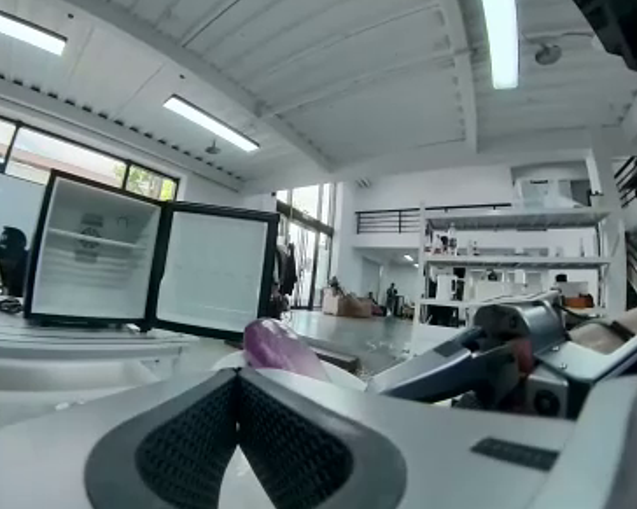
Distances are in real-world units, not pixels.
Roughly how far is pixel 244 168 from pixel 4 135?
3.750 meters

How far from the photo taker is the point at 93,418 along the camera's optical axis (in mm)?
52

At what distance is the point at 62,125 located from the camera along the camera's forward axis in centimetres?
209.7

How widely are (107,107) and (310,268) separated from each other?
4379 millimetres

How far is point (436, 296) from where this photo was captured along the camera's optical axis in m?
2.893

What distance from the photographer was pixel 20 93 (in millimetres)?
1486

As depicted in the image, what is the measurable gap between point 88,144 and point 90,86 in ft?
3.461

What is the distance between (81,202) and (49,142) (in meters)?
3.328

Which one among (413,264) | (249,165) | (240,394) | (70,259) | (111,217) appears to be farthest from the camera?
(413,264)

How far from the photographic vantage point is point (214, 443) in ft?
0.276

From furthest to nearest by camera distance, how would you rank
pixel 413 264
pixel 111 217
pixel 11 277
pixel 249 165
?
1. pixel 413 264
2. pixel 249 165
3. pixel 11 277
4. pixel 111 217

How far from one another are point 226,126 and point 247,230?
2.110 meters

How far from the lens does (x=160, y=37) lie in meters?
1.490

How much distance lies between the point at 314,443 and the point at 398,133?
3.665 meters

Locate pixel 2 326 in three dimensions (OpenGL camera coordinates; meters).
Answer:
(-0.838, -0.226, -0.378)

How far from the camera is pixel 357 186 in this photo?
5.280 meters

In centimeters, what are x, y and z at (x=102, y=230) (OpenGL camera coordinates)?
(-83.9, 9.4, -80.4)

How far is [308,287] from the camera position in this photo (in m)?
5.313

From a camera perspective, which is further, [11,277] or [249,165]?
[249,165]

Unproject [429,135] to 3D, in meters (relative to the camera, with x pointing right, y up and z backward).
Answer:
(1.443, 1.433, -3.211)

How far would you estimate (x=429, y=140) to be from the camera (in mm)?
3347

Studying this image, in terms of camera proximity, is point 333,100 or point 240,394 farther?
point 333,100
